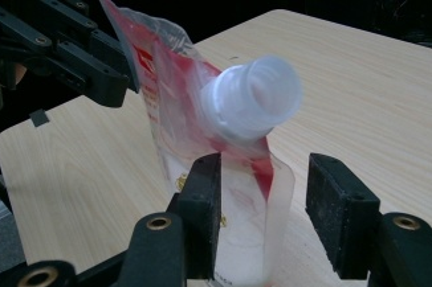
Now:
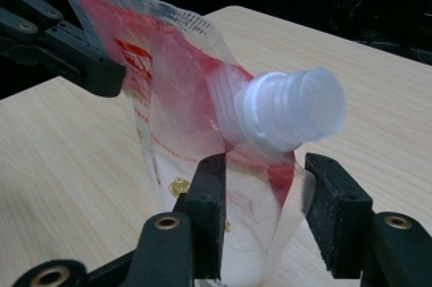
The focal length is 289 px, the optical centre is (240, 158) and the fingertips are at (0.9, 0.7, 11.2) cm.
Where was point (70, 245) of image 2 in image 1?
[125, 236]
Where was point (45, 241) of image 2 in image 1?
[103, 234]
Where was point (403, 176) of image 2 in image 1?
out of view
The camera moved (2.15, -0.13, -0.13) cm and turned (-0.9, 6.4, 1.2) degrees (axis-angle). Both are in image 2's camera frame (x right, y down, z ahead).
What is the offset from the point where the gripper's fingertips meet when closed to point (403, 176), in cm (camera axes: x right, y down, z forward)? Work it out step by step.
Same point in image 1: out of view, so can't triangulate
Depth by eye ≈ 29.5 cm
Right of the camera ≈ 16.8 cm
Down from the camera ≈ 1.9 cm
From the fingertips = (right, down, depth) - fingertips = (16.8, 1.9, 29.5) - (0.9, 0.7, 11.2) = (15.9, 1.2, 18.3) cm
Would the fingertips close on that exact spot? no
